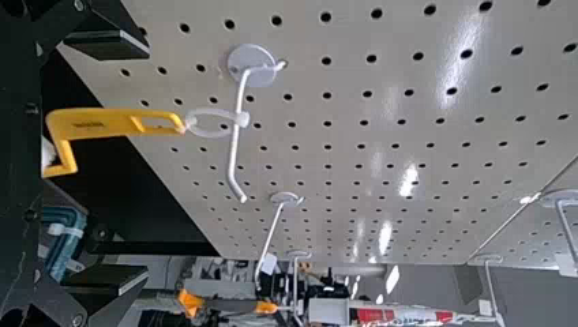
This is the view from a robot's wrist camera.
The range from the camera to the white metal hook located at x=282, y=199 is 13.2 inches.
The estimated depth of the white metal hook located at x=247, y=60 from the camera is 7.7 inches.
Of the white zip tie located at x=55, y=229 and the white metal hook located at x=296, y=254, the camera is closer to the white zip tie.
